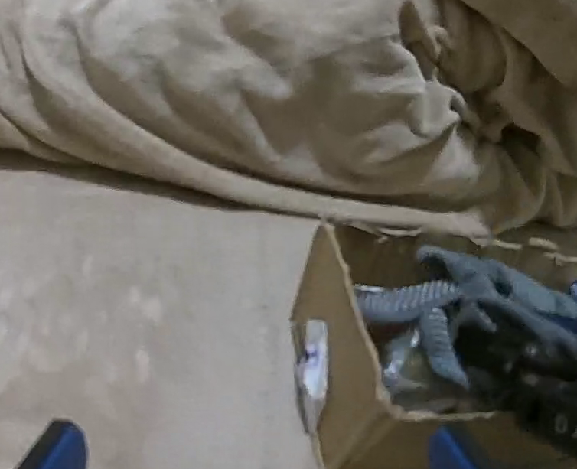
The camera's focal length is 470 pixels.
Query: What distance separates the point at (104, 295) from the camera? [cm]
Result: 25.5 centimeters
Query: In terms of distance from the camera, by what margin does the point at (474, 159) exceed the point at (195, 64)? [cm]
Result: 7.9 centimeters
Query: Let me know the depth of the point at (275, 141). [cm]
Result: 35.7 centimeters
